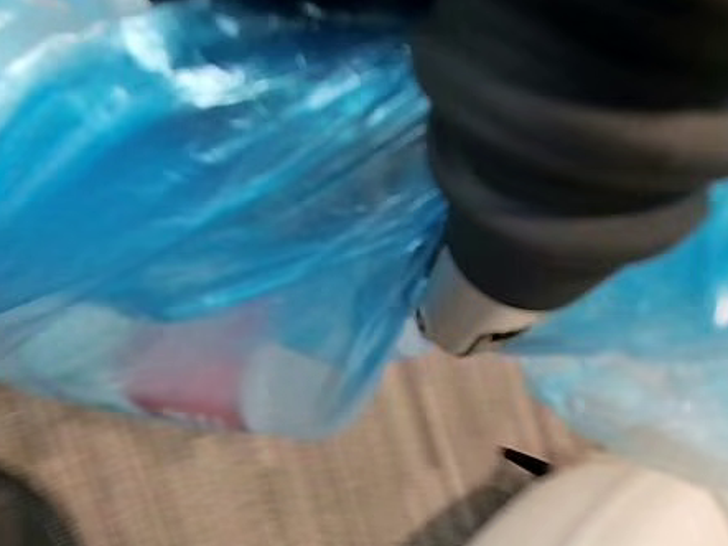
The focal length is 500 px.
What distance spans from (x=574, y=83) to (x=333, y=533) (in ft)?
2.580

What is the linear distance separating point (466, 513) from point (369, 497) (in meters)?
0.242

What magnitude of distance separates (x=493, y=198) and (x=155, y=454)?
24.79 inches

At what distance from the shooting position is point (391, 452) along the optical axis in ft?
2.662

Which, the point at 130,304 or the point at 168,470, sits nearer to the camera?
the point at 130,304

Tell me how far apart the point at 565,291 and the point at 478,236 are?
0.014 metres

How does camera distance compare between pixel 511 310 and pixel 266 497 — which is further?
pixel 266 497

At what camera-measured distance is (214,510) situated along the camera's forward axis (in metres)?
0.616

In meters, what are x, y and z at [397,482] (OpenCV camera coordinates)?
(0.058, 0.347, 0.810)

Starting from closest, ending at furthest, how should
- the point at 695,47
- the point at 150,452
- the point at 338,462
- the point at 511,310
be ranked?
1. the point at 695,47
2. the point at 511,310
3. the point at 150,452
4. the point at 338,462

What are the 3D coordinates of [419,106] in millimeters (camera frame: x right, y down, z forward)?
(10, -29, 88)

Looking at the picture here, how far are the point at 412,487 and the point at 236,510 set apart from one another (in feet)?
1.048

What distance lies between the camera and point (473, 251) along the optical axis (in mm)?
64

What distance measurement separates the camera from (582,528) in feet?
1.933

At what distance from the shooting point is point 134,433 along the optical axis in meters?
0.576

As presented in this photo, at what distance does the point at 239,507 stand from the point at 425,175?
652 mm

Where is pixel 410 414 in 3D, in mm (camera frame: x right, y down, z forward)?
(84, 247, 853)

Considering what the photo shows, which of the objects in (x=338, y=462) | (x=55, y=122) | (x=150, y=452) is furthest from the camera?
(x=338, y=462)

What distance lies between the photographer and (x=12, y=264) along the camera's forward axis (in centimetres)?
12.0

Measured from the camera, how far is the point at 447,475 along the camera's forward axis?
0.883m

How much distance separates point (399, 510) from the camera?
0.800 m

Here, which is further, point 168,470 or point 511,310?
point 168,470

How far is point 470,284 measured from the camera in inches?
2.85
